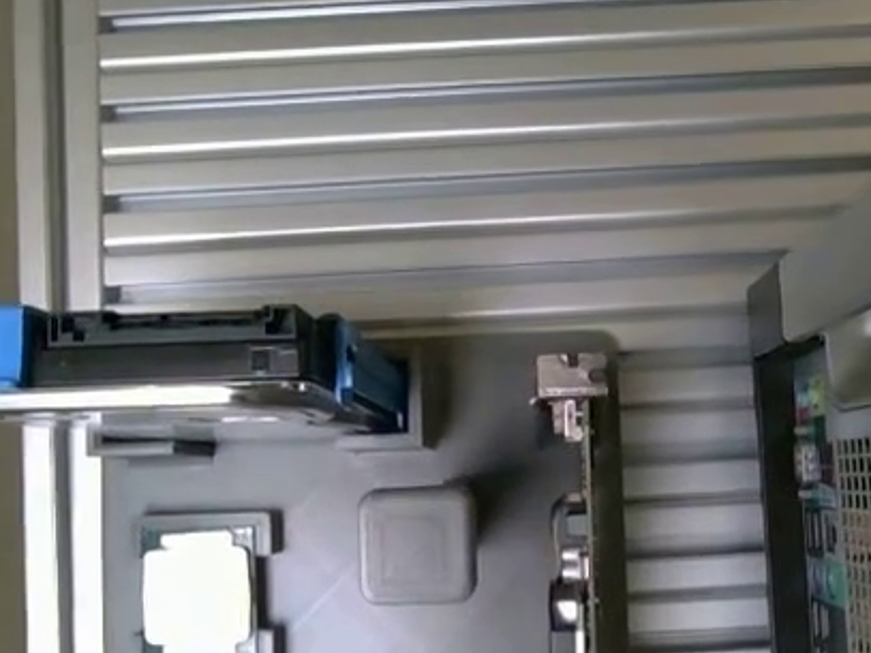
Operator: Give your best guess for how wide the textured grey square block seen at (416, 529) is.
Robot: 0.029 metres.
